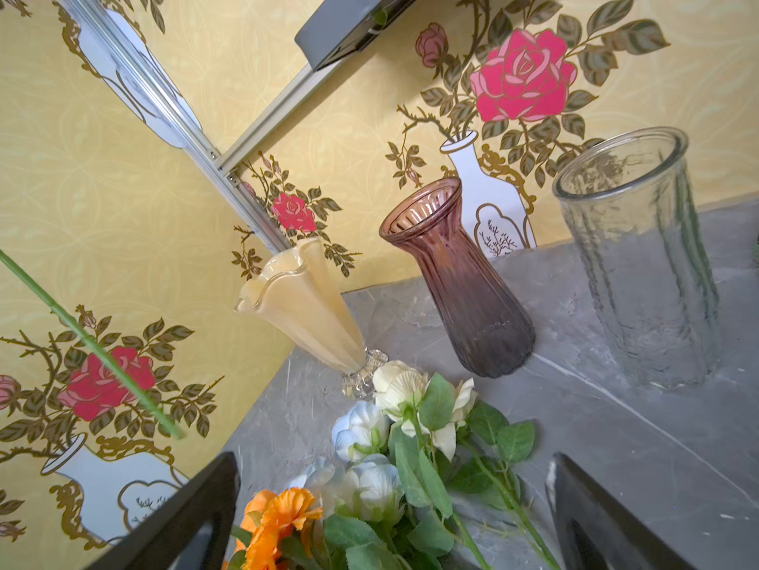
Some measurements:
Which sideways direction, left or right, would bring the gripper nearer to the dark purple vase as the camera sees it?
right
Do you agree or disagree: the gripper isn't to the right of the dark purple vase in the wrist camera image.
agree
